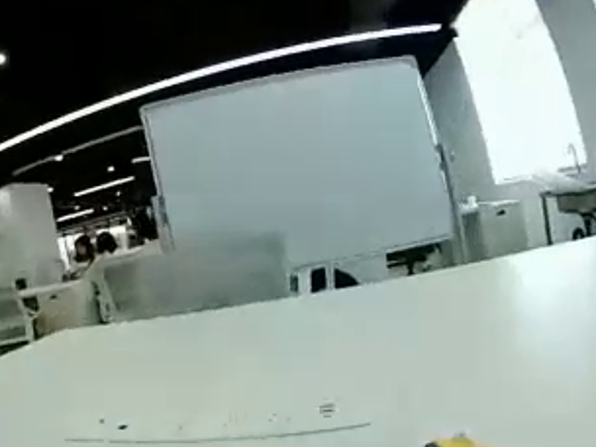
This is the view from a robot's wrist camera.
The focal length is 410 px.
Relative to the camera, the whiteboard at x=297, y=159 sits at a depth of 1225mm.
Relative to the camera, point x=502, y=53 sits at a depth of 3203mm.
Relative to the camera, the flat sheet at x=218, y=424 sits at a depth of 343mm.
